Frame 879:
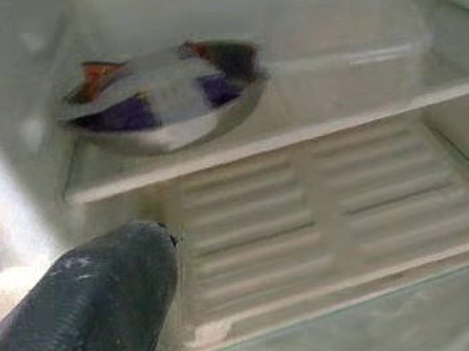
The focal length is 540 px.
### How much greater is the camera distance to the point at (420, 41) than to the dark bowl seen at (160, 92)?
0.157 meters.

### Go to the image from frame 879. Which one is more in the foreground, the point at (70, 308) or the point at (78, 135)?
The point at (70, 308).

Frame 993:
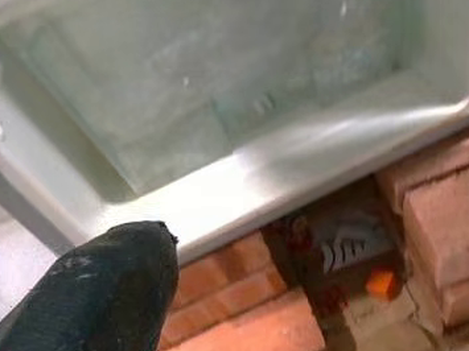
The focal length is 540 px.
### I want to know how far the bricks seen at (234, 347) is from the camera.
0.647 meters.

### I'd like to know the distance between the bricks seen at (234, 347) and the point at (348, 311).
0.161 meters.

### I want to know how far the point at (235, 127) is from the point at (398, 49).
0.200 meters.

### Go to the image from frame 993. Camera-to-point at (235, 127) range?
0.589 meters.

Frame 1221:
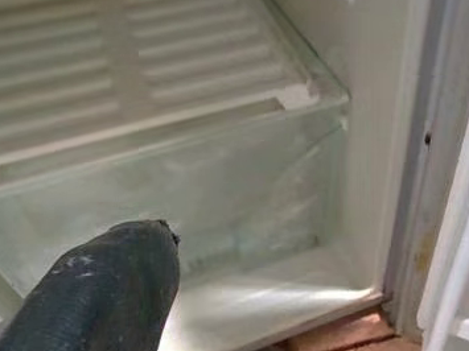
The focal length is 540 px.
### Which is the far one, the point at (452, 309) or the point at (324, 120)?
The point at (324, 120).

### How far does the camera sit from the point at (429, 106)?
0.383 meters.

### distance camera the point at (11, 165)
0.466 meters.

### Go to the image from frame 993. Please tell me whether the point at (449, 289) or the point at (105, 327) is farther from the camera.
The point at (449, 289).

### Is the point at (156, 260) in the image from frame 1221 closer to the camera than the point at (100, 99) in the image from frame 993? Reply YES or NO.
YES.

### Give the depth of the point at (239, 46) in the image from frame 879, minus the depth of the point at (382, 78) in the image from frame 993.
-0.144 meters.

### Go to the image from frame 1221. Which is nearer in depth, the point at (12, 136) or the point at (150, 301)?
The point at (150, 301).

